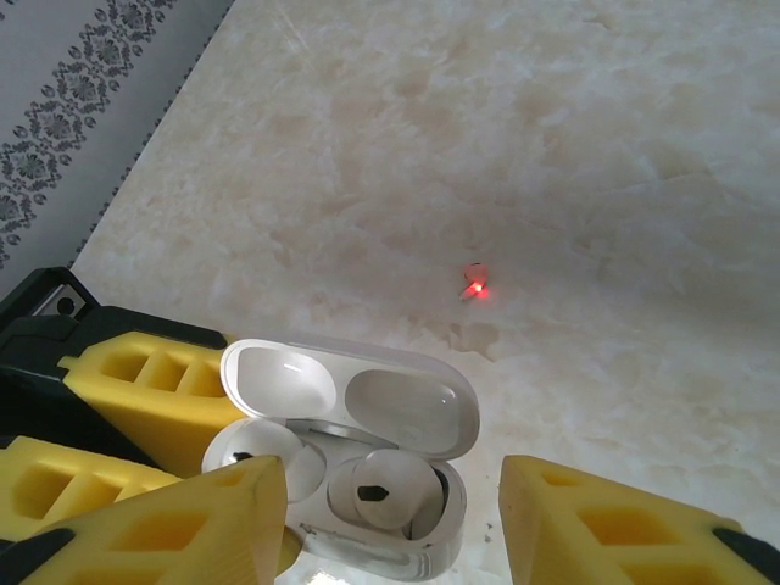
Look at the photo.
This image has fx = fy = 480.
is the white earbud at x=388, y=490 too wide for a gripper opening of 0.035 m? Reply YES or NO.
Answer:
NO.
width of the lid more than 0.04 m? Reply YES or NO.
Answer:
NO.
